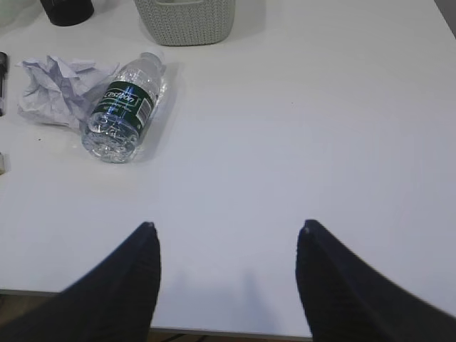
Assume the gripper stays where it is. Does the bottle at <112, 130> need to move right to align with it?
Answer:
yes
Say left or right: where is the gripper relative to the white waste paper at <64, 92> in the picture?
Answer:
right
